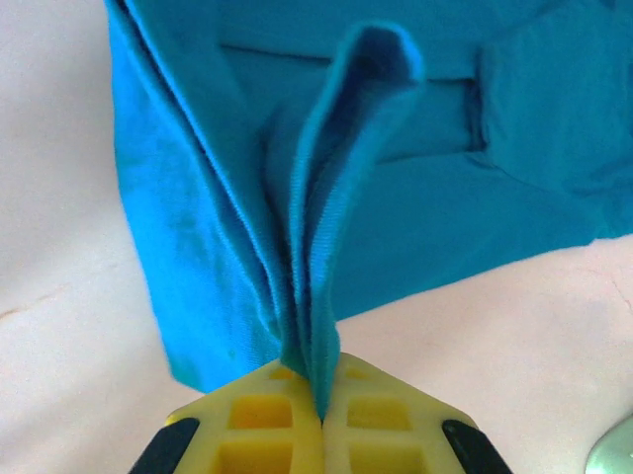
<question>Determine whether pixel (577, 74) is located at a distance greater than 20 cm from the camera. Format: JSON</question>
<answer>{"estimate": true}</answer>
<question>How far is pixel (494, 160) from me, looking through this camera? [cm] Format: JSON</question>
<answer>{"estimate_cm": 27.7}</answer>
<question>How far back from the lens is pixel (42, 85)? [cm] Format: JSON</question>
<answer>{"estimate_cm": 18.8}</answer>
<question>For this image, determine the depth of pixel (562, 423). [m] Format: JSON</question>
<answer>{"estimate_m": 0.334}</answer>
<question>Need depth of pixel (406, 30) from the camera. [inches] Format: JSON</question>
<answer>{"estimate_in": 10.0}</answer>
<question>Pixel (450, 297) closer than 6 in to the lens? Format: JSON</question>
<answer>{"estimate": false}</answer>
